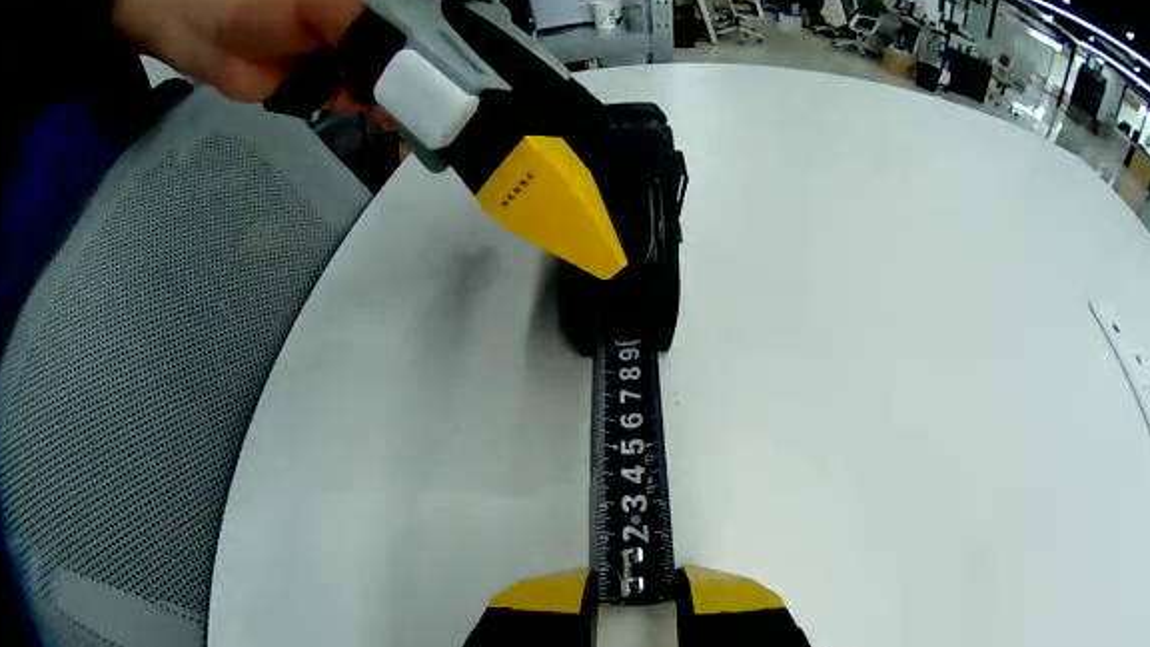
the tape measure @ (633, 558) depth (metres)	0.114
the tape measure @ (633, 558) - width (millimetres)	23
